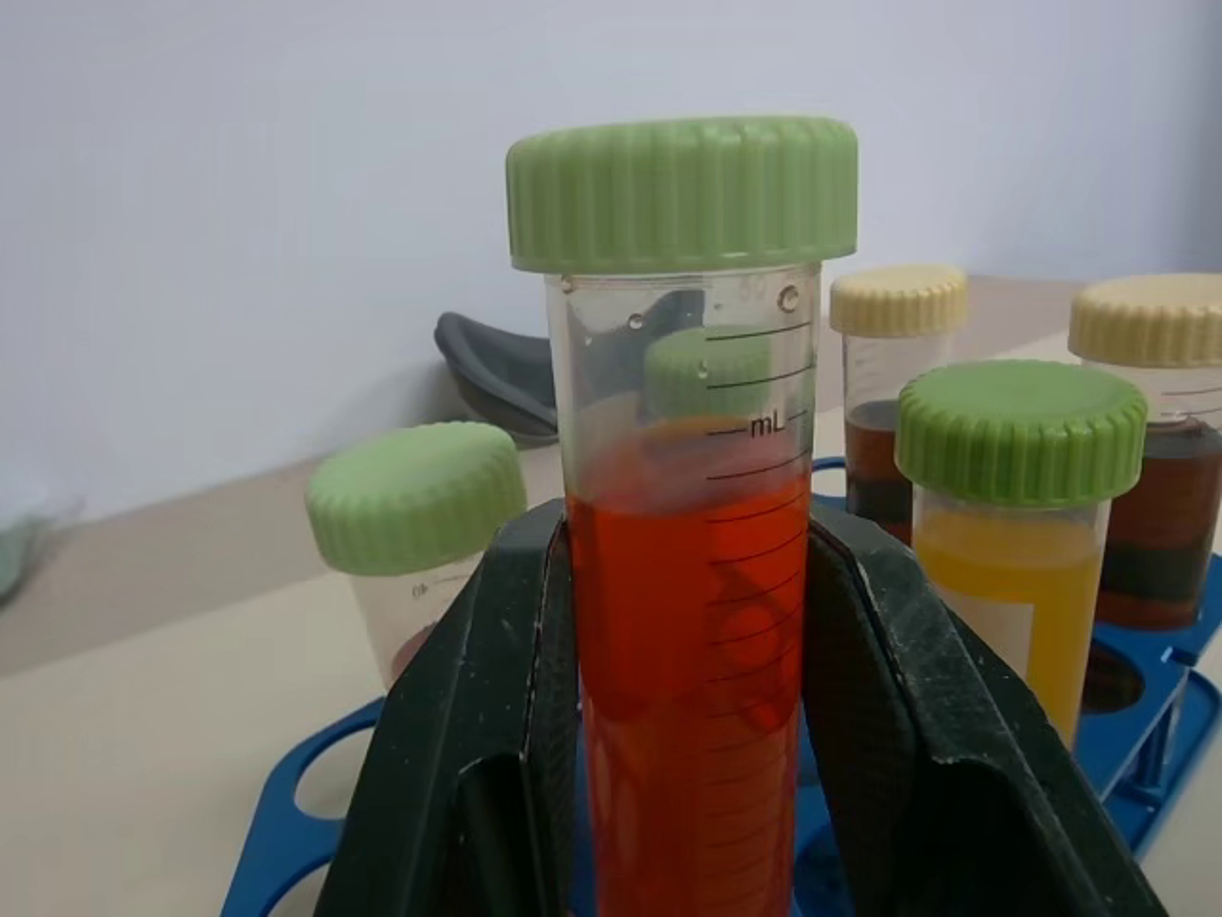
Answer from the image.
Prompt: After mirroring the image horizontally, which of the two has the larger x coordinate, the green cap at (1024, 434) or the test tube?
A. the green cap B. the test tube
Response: B.

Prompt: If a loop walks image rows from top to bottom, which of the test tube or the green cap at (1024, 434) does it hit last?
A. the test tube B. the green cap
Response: B.

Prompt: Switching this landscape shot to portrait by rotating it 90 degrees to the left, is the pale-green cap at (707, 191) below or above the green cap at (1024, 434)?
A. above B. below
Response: B.

